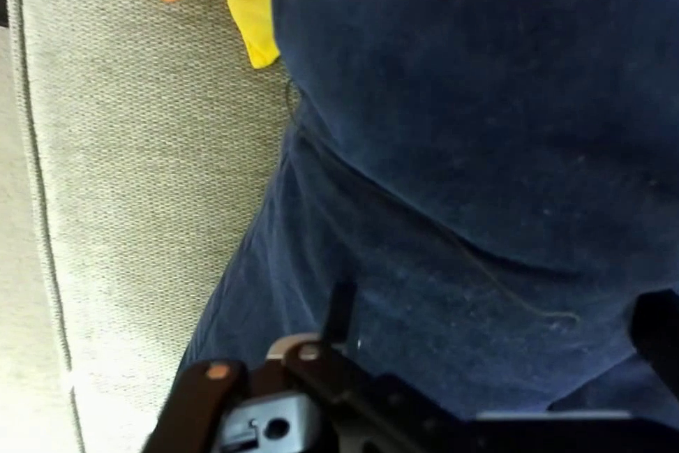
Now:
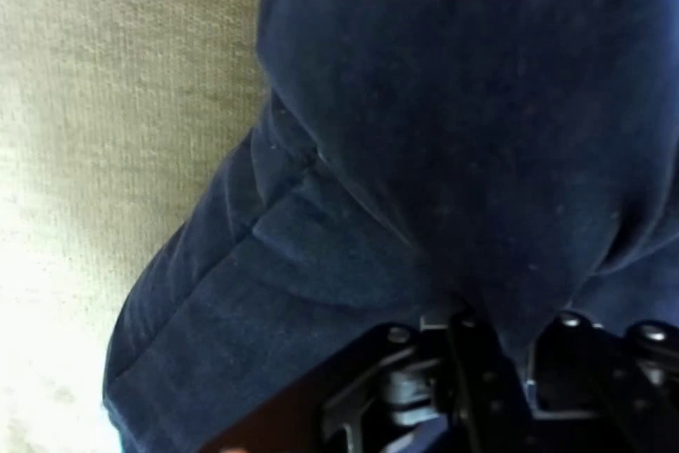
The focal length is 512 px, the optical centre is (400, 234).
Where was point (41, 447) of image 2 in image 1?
out of view
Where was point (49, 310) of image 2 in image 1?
[145, 394]
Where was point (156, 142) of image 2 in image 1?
[237, 225]
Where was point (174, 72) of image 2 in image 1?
[250, 156]
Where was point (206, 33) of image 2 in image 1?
[277, 116]
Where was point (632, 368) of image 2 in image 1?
on the gripper
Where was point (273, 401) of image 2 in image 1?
on the gripper
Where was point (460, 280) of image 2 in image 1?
moved
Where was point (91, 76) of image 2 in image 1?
[174, 169]
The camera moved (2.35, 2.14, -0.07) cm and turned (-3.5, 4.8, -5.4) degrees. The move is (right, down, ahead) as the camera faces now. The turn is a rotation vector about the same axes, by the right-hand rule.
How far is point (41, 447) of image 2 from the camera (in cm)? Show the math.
In image 1: out of view, so can't triangulate
Depth ≈ 41.7 cm
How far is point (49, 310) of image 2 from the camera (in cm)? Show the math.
In image 1: (145, 394)
Lens distortion: small
Corrected for the turn = (145, 394) rotated by (3.5, -4.8, 5.4) degrees = (81, 340)
Disparity in x = 81 − 49 = 32 px
Pixels from centre = 81 − 400 = -319 px
Depth = (focal length × move right − pixels from centre × move ahead) ÷ disparity = (512 × 2.35 − (-319) × (-0.07)) ÷ 32 = (1203.2 − 22.33) ÷ 32 = 1180.87 ÷ 32 = 36.9 cm
